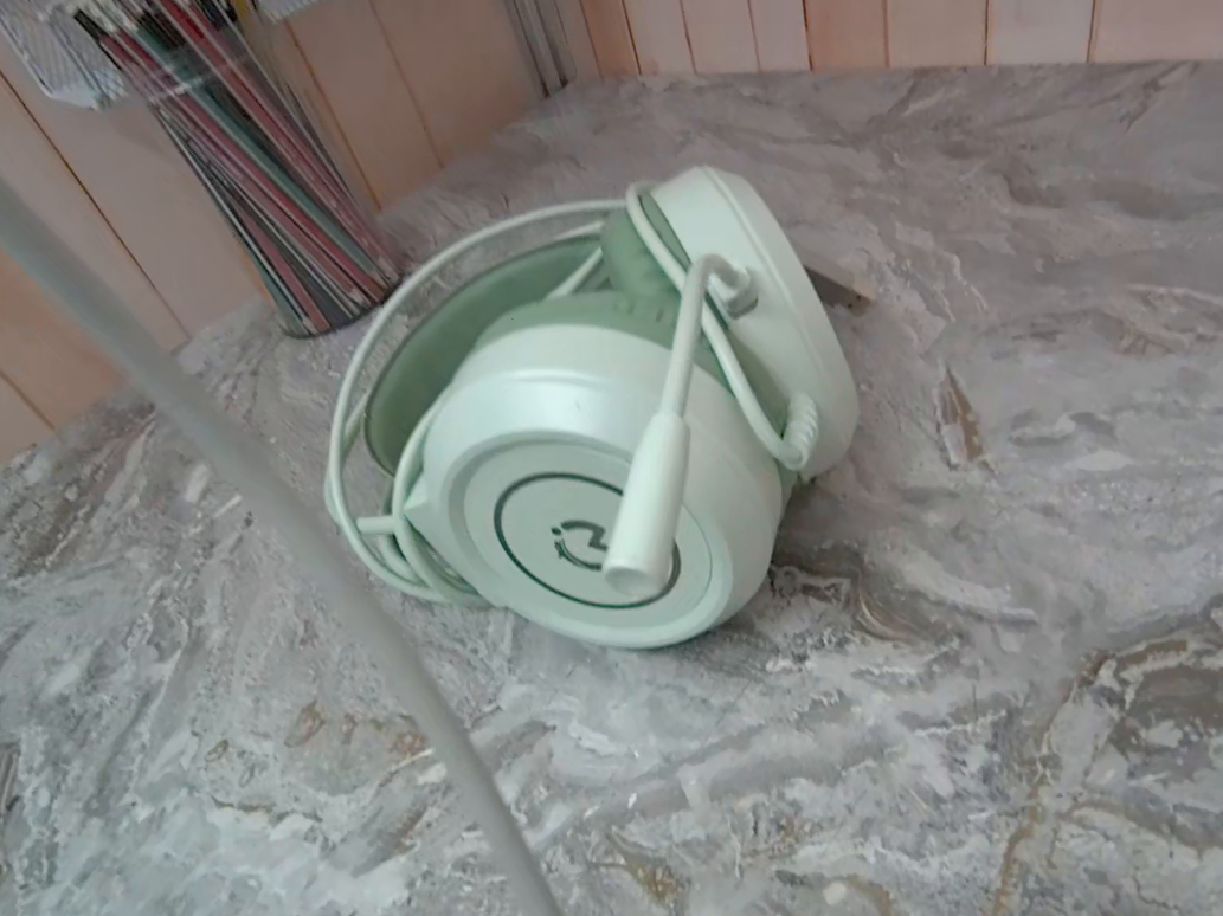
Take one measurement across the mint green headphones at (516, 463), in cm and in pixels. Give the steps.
Real size ~ 16.8 cm
Edge pixels: (348, 540), (828, 322)
Size in pixels = sqrt((828 - 348)**2 + (540 - 322)**2) = 527 px
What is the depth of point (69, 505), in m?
0.43
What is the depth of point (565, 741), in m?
0.24
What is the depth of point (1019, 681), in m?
0.21
